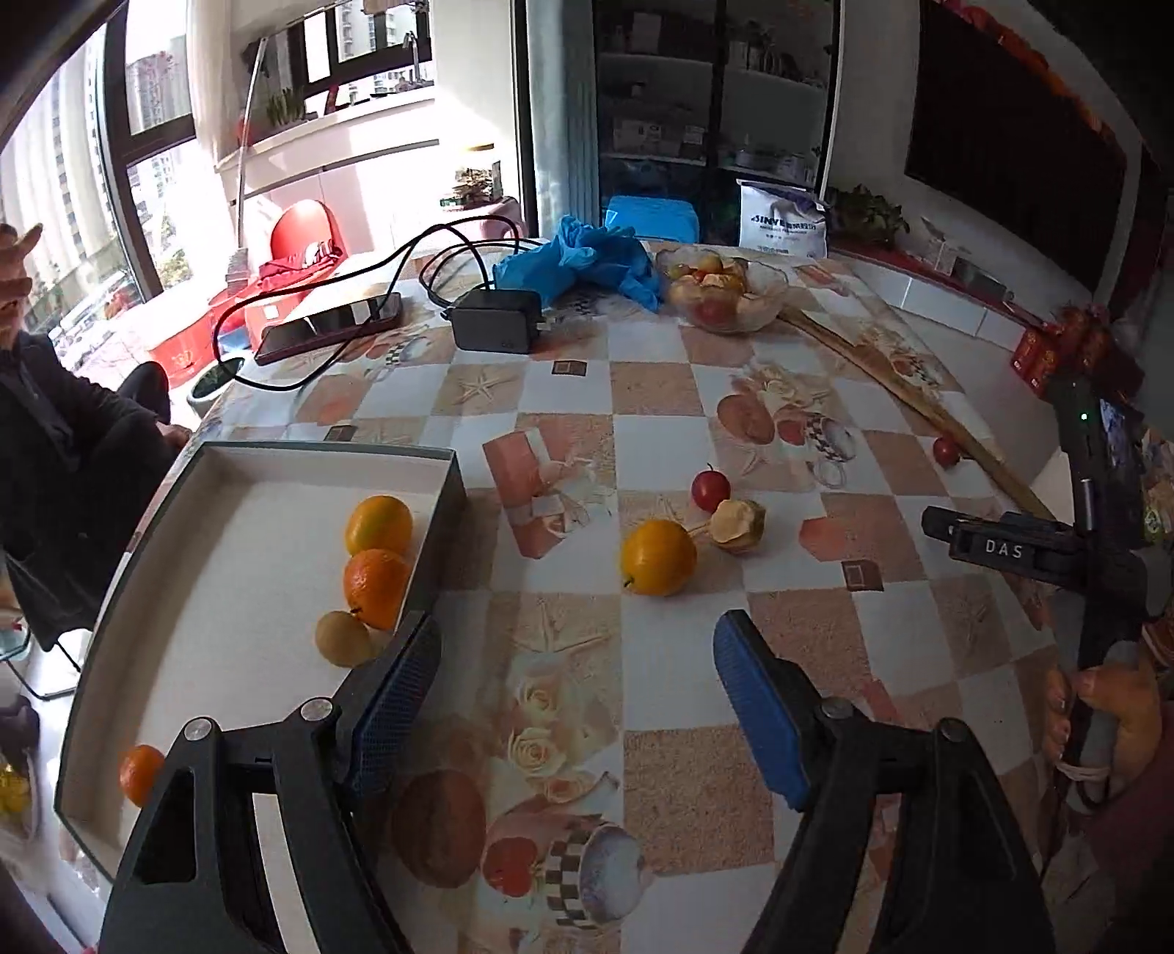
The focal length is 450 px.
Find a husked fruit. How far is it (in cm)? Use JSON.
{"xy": [738, 525], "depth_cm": 20.7}
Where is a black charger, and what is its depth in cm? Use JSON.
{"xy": [496, 320], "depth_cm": 32.1}
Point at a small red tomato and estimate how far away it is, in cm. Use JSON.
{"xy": [710, 490], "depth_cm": 22.9}
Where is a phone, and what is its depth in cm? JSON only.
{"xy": [331, 327], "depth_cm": 37.8}
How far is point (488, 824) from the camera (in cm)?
14.2
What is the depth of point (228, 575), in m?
0.21
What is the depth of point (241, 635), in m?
0.18
